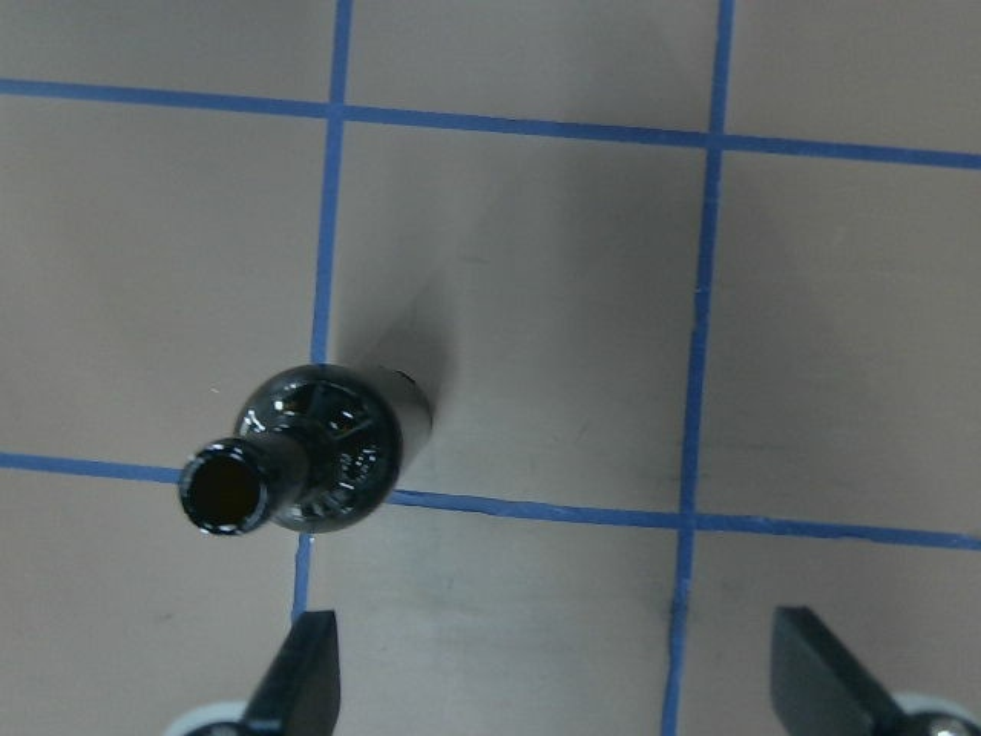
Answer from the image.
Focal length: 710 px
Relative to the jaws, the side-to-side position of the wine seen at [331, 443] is 0.076 meters left.
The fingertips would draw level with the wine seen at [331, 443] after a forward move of 0.118 meters.
